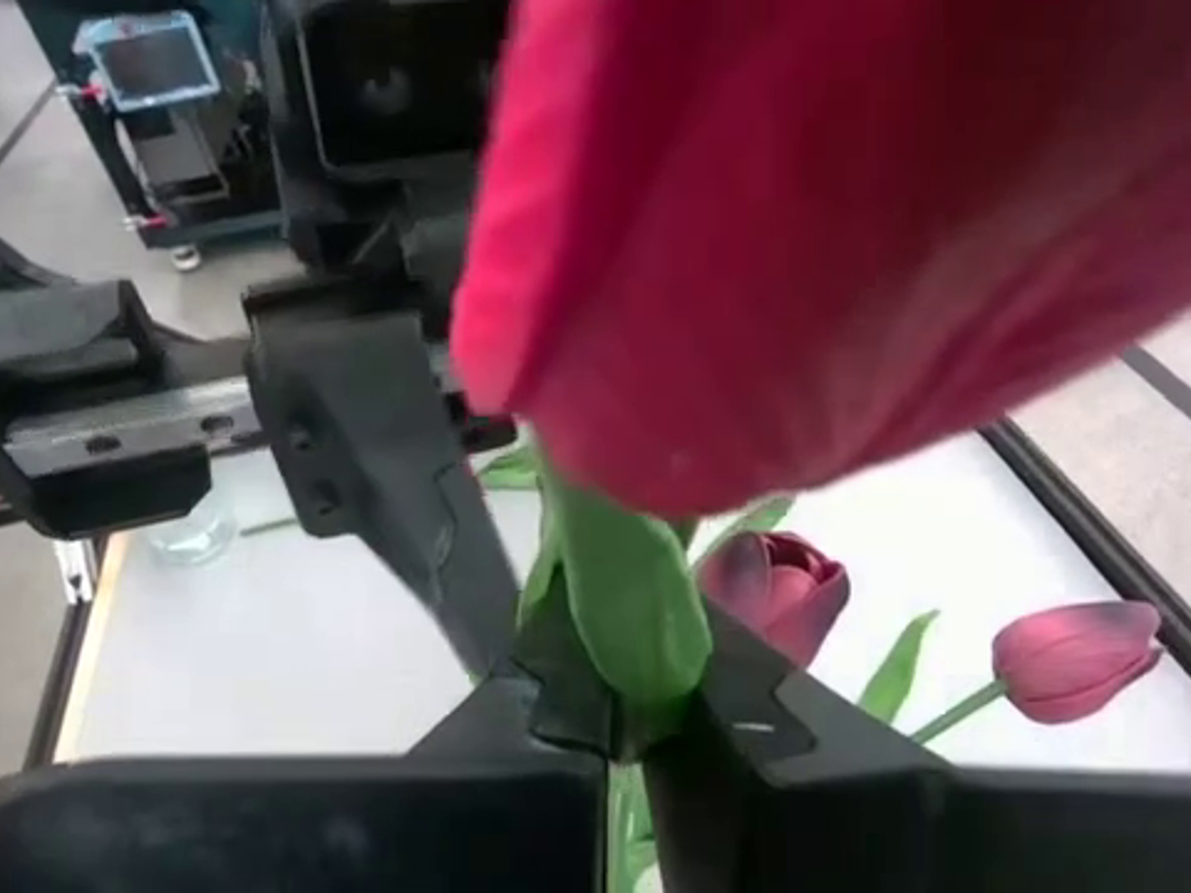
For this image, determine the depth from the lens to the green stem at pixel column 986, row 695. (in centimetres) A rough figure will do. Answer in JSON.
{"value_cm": 25}
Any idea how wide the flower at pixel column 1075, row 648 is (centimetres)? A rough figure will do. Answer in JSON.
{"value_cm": 3}
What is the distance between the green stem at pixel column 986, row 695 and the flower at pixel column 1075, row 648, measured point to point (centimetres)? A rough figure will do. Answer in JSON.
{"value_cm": 3}
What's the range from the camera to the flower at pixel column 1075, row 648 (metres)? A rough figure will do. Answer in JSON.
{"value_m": 0.23}
